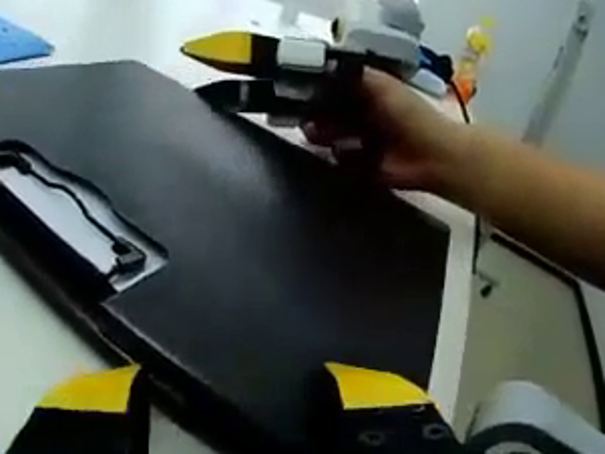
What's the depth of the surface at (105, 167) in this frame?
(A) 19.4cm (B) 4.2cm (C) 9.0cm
A

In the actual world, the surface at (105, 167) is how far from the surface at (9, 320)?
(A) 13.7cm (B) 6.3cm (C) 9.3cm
C

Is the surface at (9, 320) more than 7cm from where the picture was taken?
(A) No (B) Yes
B

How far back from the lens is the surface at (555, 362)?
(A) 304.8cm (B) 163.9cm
B

